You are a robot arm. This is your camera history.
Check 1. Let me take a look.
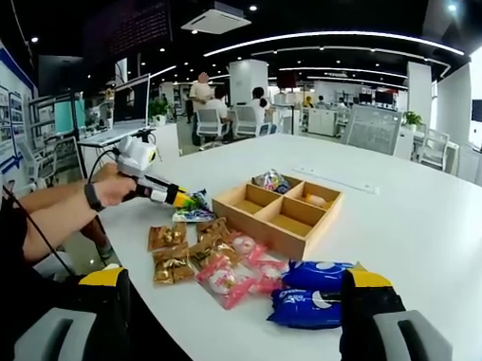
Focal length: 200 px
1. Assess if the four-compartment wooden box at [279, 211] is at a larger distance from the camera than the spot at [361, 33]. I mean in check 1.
Nope
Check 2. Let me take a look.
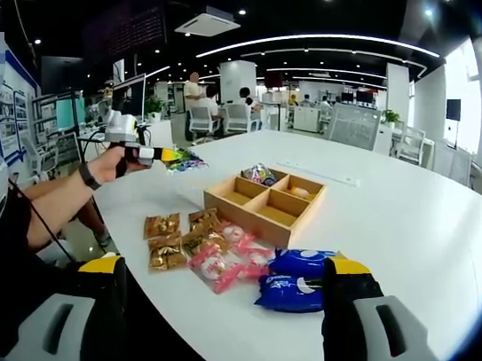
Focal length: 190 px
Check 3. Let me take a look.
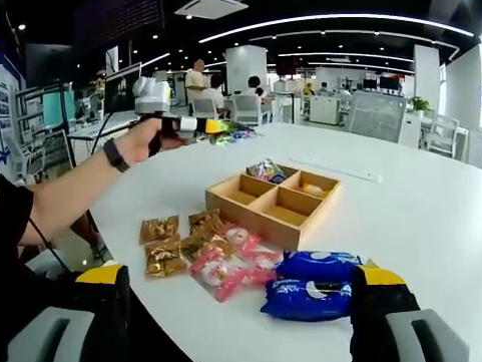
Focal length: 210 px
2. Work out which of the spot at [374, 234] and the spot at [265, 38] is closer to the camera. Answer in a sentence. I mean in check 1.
The spot at [374, 234] is closer to the camera.
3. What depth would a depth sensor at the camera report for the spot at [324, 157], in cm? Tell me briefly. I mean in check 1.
About 79.6 cm from the camera.
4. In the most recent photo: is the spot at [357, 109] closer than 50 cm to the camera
Nope
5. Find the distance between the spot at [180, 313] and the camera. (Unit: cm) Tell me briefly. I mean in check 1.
20.2 cm, roughly.
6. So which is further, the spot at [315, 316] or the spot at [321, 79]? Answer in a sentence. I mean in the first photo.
It would be the spot at [321, 79].
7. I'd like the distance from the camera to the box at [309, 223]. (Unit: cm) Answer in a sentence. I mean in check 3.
Its depth is about 30.4 cm.
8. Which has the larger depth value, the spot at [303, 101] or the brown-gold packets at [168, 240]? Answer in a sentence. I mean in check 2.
That's the spot at [303, 101].
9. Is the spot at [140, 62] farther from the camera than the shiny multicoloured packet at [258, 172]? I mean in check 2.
Yep
